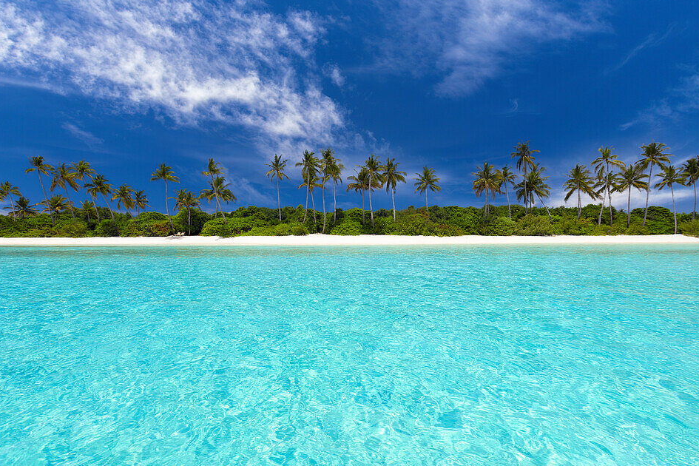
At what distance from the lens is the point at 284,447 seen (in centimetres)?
324

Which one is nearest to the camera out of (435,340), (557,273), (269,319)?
(435,340)

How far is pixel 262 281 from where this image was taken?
41.5 feet

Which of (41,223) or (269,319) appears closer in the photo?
(269,319)

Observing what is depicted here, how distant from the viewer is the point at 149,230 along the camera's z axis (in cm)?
4848

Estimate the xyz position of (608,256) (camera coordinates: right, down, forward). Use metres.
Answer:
(18.27, 1.67, 20.53)

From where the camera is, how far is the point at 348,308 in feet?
27.4

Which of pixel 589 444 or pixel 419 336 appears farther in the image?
pixel 419 336

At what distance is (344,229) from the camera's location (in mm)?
47075

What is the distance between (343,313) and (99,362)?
4665 mm

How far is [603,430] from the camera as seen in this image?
323 centimetres

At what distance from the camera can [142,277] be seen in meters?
14.1

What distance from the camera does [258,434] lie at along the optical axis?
3.49 meters

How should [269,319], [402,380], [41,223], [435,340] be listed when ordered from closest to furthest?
[402,380] → [435,340] → [269,319] → [41,223]

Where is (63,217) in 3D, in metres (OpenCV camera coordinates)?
(-50.43, -2.64, 58.24)

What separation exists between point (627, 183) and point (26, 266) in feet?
218

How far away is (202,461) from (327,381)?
6.10 feet

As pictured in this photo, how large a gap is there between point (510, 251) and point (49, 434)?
90.7 feet

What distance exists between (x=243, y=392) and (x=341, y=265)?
520 inches

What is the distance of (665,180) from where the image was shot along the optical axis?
44184 millimetres

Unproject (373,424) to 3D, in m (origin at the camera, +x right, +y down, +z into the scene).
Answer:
(0.30, 2.23, 3.57)

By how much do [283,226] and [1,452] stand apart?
4238 cm

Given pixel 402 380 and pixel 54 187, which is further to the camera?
pixel 54 187
